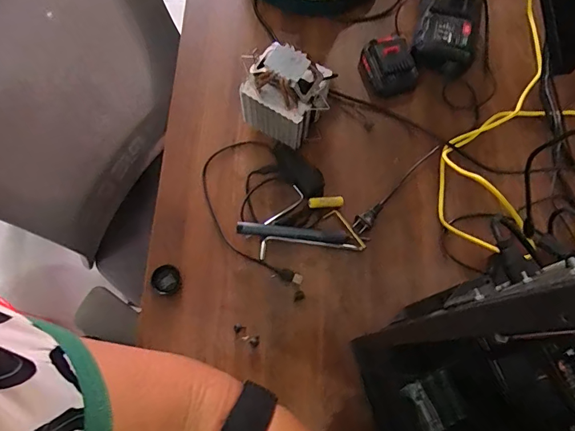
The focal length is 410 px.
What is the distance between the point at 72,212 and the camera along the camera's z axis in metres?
0.743

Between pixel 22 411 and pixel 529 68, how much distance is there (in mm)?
790

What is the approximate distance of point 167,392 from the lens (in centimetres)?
22.4

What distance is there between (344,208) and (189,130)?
266 millimetres

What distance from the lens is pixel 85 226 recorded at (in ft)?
2.616

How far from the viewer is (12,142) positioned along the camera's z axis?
63.6 centimetres

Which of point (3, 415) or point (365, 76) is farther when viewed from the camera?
point (365, 76)

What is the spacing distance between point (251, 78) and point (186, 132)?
0.145 meters

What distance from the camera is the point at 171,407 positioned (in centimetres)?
22.0

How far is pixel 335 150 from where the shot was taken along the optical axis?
64.5 centimetres

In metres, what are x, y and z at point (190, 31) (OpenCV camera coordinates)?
(-0.165, -0.313, 0.697)

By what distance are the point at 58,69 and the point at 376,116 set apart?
499mm

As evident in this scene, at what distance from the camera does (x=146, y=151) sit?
84.3 centimetres

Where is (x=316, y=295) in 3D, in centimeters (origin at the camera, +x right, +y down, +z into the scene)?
(4.0, 10.9, 56.1)

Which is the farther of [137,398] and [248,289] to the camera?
[248,289]

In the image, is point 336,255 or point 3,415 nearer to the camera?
point 3,415

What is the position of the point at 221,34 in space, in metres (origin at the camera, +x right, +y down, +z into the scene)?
(-0.113, -0.309, 0.702)

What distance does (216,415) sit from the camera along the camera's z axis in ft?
0.750

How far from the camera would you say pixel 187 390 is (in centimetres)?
23.1

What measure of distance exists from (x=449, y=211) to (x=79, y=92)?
2.033ft

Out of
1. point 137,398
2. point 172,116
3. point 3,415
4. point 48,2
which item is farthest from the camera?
point 172,116

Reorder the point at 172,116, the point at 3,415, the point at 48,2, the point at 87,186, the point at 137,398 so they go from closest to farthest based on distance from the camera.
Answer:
the point at 3,415, the point at 137,398, the point at 48,2, the point at 172,116, the point at 87,186

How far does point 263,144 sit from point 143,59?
0.285 meters
